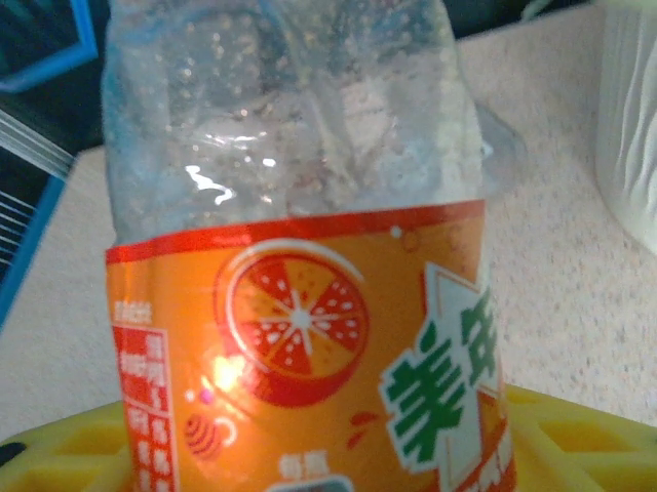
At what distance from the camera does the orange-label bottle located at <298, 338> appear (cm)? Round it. ~5 cm
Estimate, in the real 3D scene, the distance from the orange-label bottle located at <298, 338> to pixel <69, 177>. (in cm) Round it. ~84 cm
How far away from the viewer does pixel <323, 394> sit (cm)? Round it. ~5 cm
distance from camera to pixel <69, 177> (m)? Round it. ~0.73 m
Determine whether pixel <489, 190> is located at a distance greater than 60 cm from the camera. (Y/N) N
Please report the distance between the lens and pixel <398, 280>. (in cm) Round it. ~5 cm
